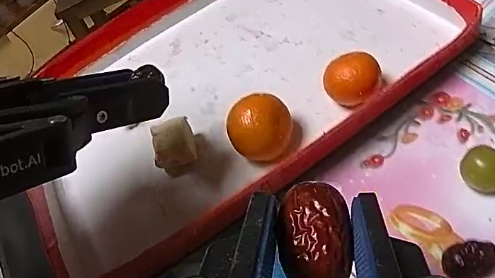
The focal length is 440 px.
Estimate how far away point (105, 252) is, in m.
0.225
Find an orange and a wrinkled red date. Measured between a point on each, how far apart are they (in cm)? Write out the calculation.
Orange: at (257, 122), depth ≈ 23.0 cm
Wrinkled red date: at (316, 240), depth ≈ 11.8 cm
Offset across the image ≈ 4.0 cm
Depth offset = 23.0 − 11.8 = 11.2 cm
Distance = √(offset across the image² + depth offset²) = √(4.0² + 11.2²) = 11.9 cm
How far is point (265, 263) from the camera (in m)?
0.095
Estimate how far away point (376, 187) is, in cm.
23.1
